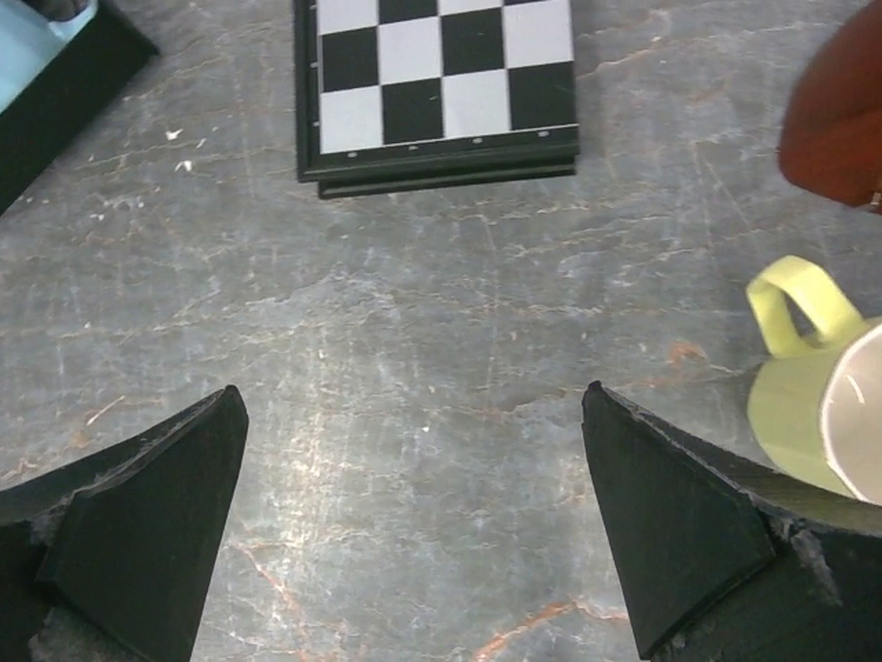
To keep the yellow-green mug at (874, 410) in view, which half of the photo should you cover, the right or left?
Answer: left
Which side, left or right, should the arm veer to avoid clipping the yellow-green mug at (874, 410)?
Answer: left
